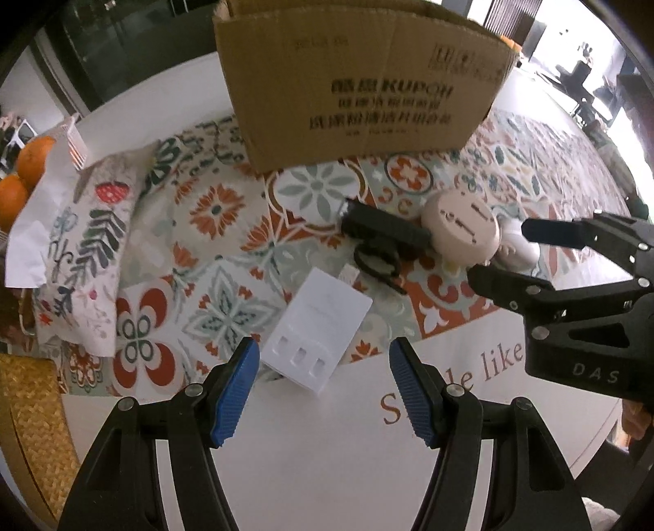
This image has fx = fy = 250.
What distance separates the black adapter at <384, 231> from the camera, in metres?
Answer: 0.172 m
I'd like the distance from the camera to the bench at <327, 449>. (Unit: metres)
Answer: 0.153 m
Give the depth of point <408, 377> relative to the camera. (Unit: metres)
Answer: 0.091 m
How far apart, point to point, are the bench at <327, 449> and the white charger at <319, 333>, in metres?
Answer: 0.090 m
